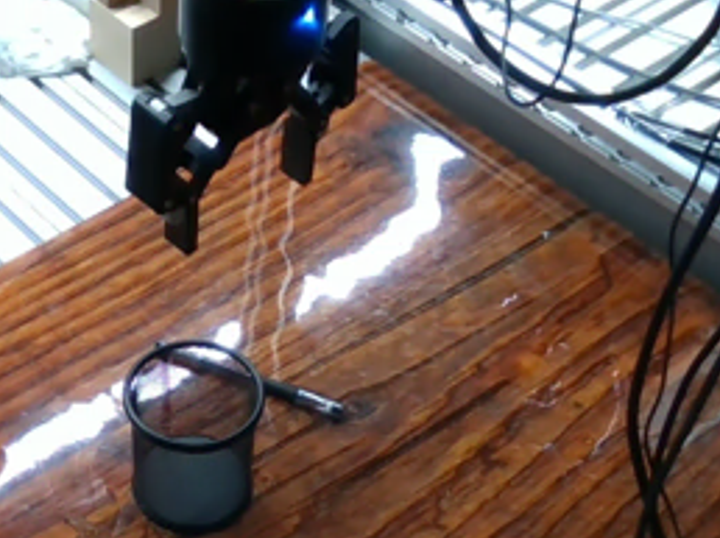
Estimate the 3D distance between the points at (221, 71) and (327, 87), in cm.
10.5
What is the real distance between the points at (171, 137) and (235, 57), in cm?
5.0
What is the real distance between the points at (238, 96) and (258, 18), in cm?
5.7
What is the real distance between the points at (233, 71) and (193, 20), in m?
0.03
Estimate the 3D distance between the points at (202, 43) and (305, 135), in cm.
12.2
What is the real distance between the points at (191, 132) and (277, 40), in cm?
8.4
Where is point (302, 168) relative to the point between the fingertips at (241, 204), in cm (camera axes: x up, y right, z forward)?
2.3, 3.6, 0.8
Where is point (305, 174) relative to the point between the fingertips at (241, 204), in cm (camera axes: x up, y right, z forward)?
2.0, 3.8, 0.8
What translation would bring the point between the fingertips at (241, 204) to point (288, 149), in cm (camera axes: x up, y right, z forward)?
3.4, 2.8, 0.8
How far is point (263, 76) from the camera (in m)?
0.67
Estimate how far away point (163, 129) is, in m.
0.64
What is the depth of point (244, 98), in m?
0.66
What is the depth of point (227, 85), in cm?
65.0
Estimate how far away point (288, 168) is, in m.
0.76
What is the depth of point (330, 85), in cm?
72.9
